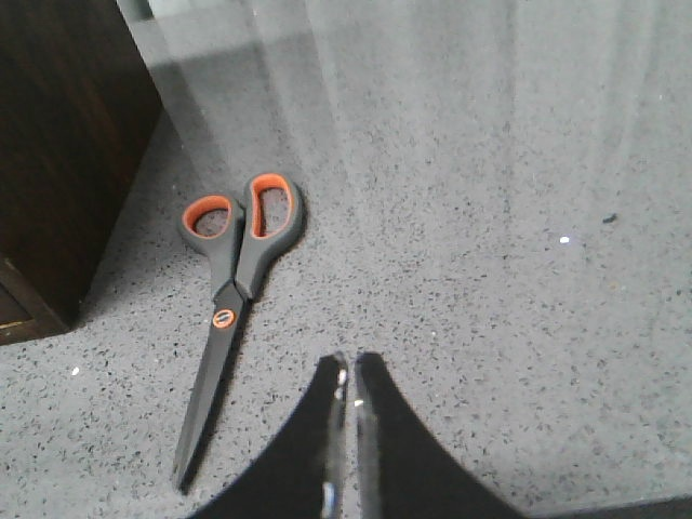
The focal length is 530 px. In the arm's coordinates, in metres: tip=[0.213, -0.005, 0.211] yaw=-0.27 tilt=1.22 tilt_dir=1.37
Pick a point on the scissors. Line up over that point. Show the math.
Scissors: pixel (240, 283)
Spot straight below the gripper: below the image
Error right in the image ≈ -0.075 m
Error up in the image ≈ 0.132 m
Image right, in the arm's axes = (cos(yaw), sin(yaw)) = (cos(-0.27), sin(-0.27)) = (0.964, -0.267)
Image up, in the arm's axes = (-sin(yaw), cos(yaw)) = (0.267, 0.964)
Move = error right · image right + error up · image up = -0.075 · (0.964, -0.267) + 0.132 · (0.267, 0.964) = (-0.037, 0.147) m
New position = tip + move = (0.213, -0.005) + (-0.037, 0.147) = (0.176, 0.142) m
Distance to move = √((-0.037)² + 0.147²) = 0.152 m
Lined up before the move (within 0.02 m)? 0.152 ≥ 0.02, so no
